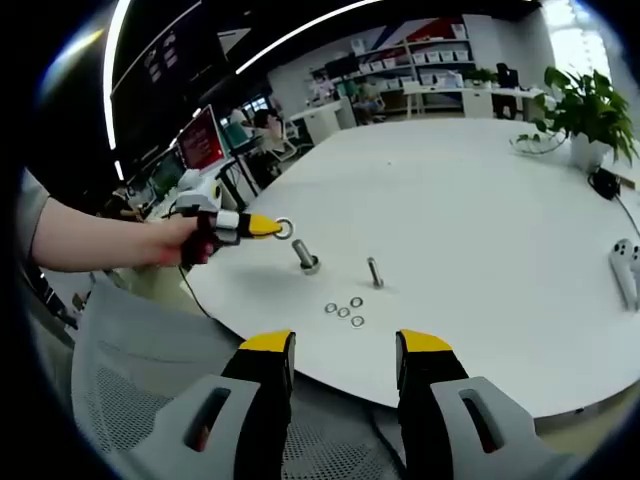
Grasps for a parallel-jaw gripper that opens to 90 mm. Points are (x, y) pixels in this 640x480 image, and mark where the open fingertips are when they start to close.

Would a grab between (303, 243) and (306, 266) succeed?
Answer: Yes

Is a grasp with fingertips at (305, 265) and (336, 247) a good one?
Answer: No

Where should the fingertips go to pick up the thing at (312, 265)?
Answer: [[291, 259], [316, 249]]

